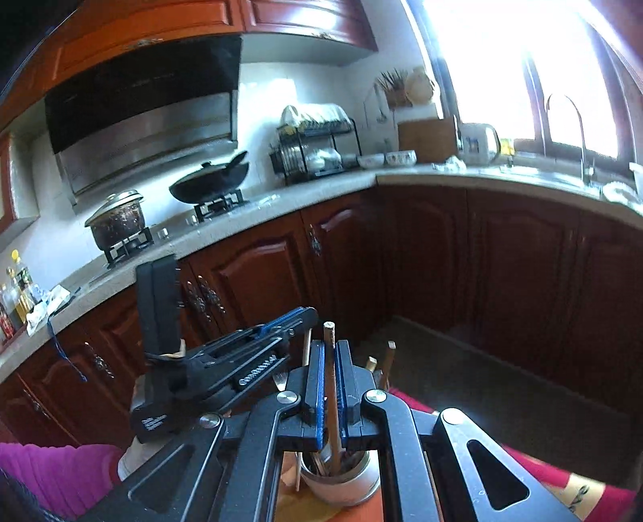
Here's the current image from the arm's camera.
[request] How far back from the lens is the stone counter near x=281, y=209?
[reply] 74.6 centimetres.
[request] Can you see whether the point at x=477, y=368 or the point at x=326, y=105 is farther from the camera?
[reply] The point at x=326, y=105.
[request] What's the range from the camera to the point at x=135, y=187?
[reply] 82.7 centimetres.
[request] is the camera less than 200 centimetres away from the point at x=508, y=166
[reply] Yes.
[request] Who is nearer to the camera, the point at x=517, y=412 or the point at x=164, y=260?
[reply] The point at x=164, y=260.
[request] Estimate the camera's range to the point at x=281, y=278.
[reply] 83.8 centimetres.
